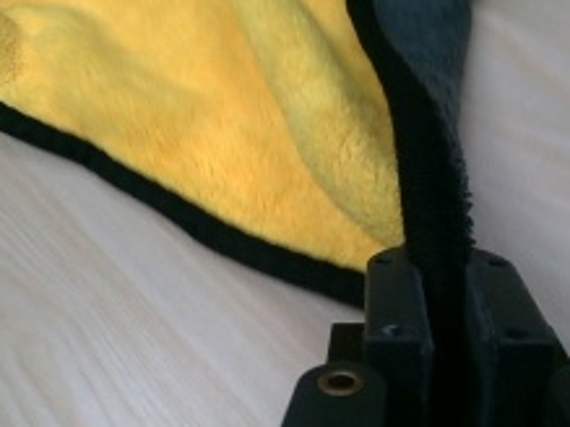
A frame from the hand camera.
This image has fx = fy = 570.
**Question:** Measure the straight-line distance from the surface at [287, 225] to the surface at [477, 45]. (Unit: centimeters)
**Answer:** 9.5 centimeters.

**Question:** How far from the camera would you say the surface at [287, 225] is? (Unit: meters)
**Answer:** 0.178 meters.

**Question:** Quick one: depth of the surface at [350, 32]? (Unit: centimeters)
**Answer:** 21.3 centimeters.

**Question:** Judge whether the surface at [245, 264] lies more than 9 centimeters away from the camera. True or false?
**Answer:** True.

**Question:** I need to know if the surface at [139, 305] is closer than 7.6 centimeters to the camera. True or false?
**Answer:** False.

